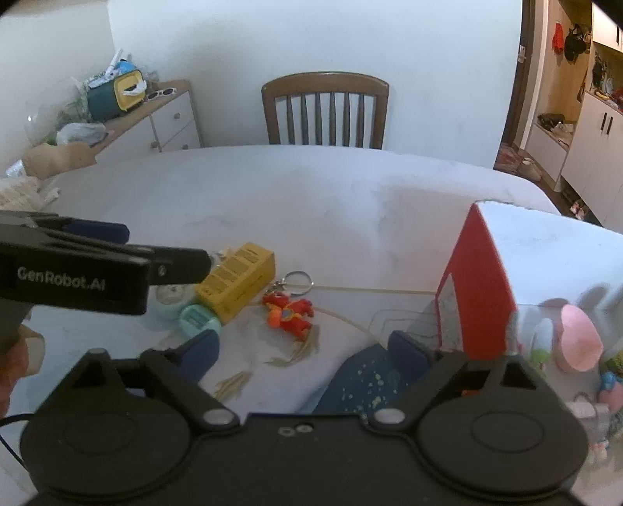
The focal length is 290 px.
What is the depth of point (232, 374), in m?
0.214
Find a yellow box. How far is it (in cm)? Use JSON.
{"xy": [228, 289], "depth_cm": 23.4}
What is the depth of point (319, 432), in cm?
5.3
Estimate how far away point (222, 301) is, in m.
0.229
